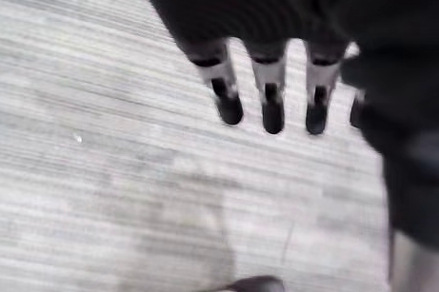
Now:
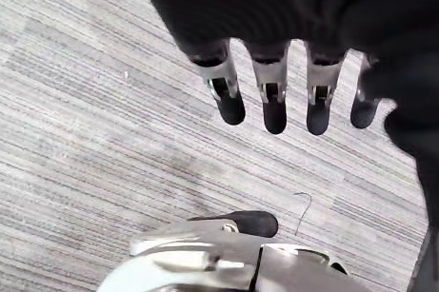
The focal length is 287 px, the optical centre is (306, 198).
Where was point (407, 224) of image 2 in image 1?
hidden
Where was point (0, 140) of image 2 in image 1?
out of view
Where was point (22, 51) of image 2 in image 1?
out of view
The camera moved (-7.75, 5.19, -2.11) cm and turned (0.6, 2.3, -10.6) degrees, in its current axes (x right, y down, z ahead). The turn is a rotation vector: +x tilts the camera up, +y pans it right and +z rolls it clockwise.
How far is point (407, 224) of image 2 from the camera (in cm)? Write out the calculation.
Same point in image 1: hidden, so can't triangulate
Depth by eye: about 69.5 cm
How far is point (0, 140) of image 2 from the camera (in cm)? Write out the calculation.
Same point in image 1: out of view, so can't triangulate
Depth by eye: about 48.2 cm
